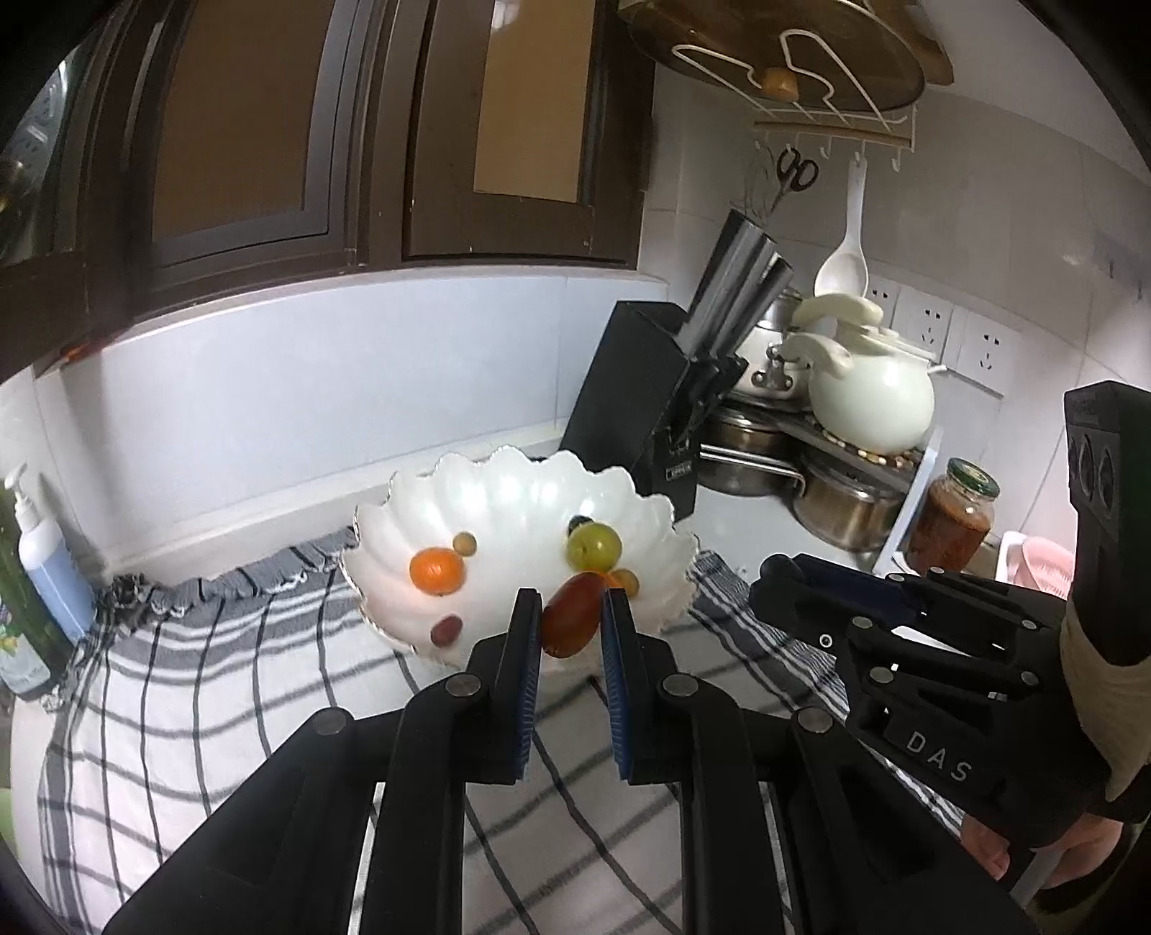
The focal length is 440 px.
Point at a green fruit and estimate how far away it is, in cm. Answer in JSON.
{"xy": [593, 544], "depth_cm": 37.8}
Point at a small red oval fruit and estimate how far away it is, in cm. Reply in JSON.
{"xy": [569, 624], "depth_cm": 11.8}
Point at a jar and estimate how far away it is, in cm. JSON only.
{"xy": [941, 527], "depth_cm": 38.8}
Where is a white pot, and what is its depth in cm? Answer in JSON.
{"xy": [869, 384], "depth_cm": 36.4}
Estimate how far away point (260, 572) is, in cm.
34.7
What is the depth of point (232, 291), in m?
0.31
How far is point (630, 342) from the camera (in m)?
0.40
